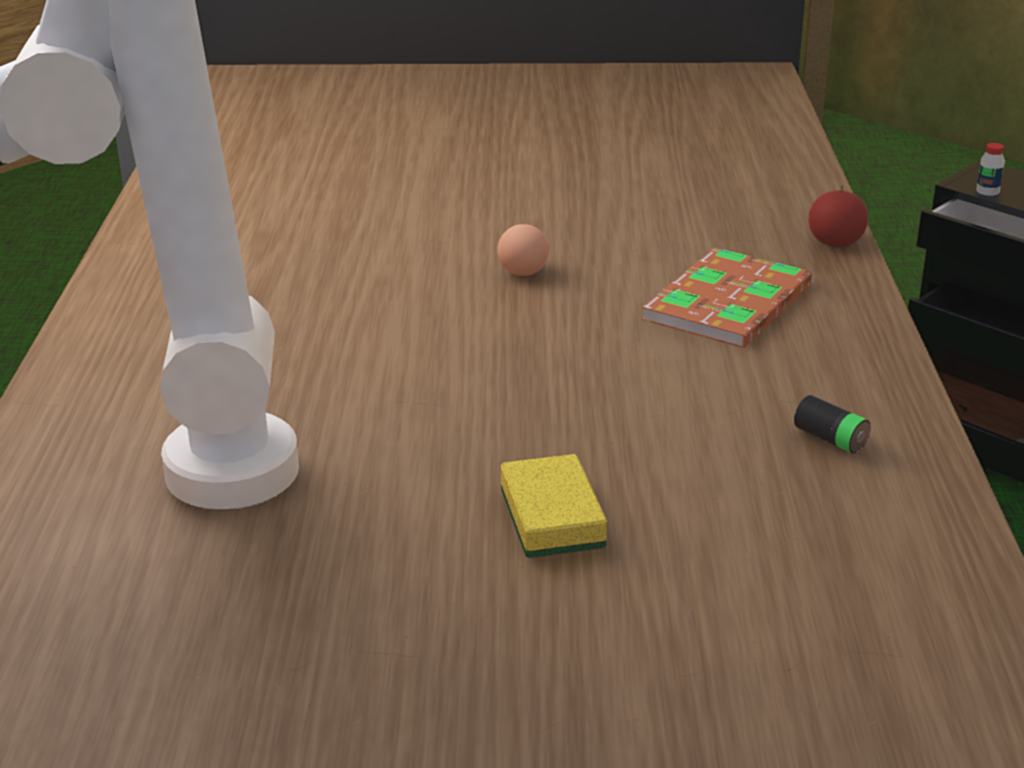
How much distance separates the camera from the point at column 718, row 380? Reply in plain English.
By my estimate, the point at column 718, row 380 is 148 cm from the camera.
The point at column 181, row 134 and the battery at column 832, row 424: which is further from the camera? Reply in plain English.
In this photo, of the point at column 181, row 134 and the battery at column 832, row 424, the more distant one is the battery at column 832, row 424.
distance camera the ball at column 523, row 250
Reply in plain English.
The z-distance from the camera to the ball at column 523, row 250 is 165 cm.
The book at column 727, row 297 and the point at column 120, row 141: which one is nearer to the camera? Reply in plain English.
Of the book at column 727, row 297 and the point at column 120, row 141, the camera is closer to the book at column 727, row 297.
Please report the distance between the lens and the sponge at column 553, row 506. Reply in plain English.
The distance between the lens and the sponge at column 553, row 506 is 125 cm.
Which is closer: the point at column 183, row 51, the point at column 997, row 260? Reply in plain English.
Looking at the point at column 183, row 51 and the point at column 997, row 260, the camera sits closer to the point at column 183, row 51.
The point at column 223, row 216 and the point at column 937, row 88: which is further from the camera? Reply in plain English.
Of the two, the point at column 223, row 216 and the point at column 937, row 88, the farther is the point at column 937, row 88.
